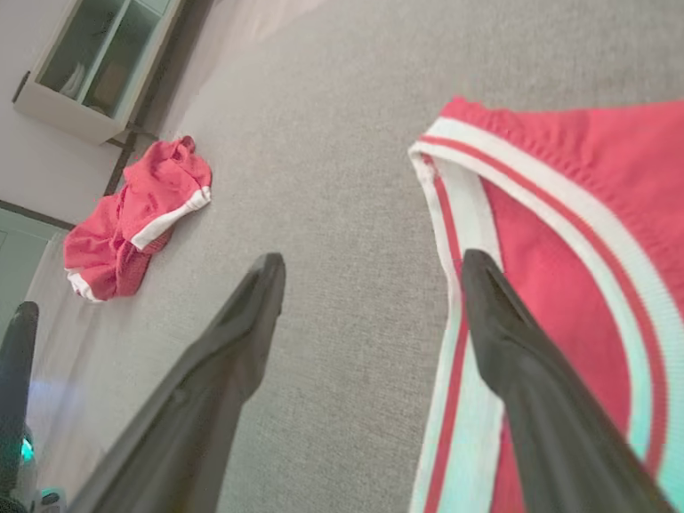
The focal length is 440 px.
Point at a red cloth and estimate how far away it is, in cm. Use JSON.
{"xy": [118, 237], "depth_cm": 46.8}
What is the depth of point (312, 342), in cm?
24.5
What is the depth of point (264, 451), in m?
0.253
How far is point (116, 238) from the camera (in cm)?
47.0
